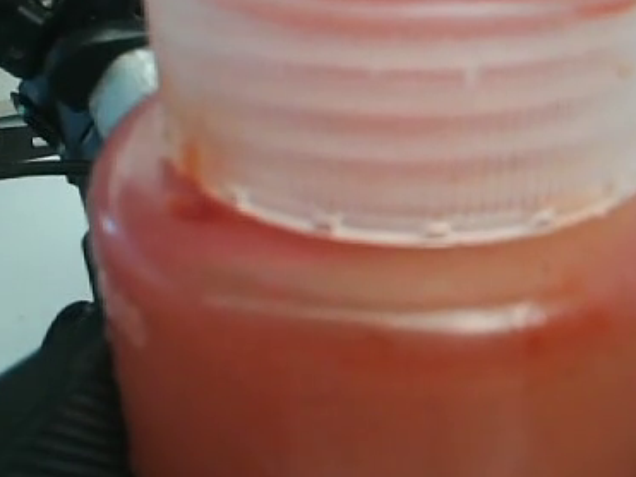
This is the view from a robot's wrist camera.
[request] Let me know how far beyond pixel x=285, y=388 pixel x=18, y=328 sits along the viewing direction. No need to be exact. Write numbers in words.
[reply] Fifty-four centimetres
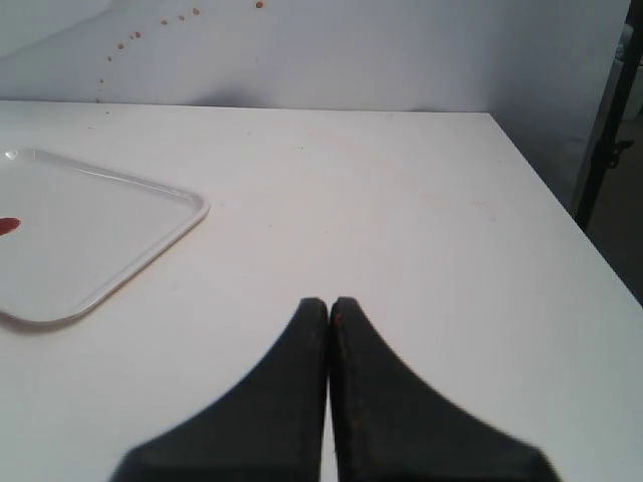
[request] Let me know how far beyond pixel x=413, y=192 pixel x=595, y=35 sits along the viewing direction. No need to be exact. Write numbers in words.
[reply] Eleven centimetres
